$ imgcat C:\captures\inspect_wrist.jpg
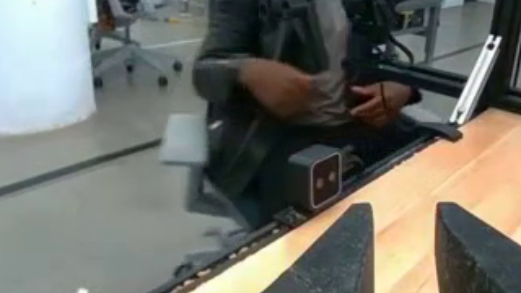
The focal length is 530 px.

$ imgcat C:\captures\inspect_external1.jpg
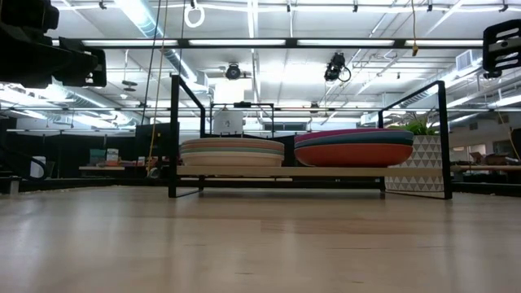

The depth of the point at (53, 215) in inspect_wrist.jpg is 2.0 m.
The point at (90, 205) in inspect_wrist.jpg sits 2.0 m from the camera.
